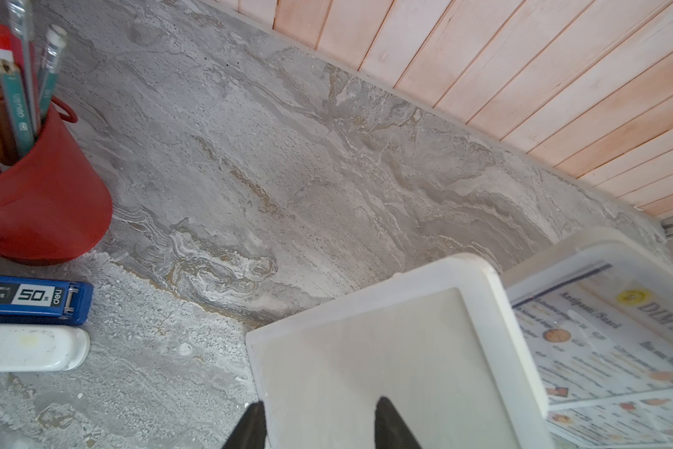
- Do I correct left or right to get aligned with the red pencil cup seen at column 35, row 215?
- left
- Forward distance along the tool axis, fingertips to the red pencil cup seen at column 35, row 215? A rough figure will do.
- Approx. 10 cm.
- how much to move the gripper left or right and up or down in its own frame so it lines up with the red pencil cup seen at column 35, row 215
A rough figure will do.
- Left 17 cm and up 3 cm.
